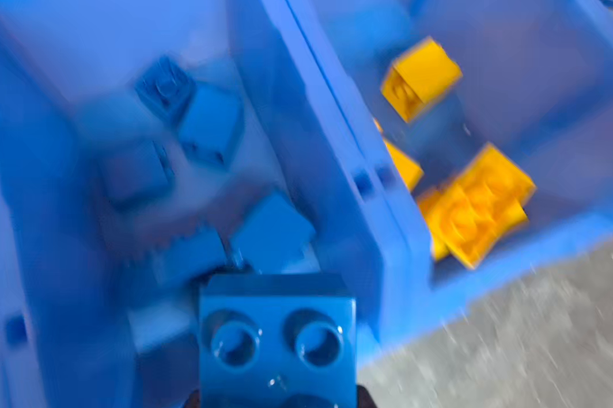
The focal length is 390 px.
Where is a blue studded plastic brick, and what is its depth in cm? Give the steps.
Pixel: (279, 393)
Opposite edges: (201, 405), (356, 404)
Size in the image = sqrt((356 - 201)^2 + (405 - 404)^2) = 155 px
Actual size: about 3.1 cm
Distance from the camera = focal length * actual size / size in the image = 390 * 3.1 / 155 = 7.8 cm
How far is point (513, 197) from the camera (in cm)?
22.5
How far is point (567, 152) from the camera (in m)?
0.228
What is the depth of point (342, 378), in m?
0.077
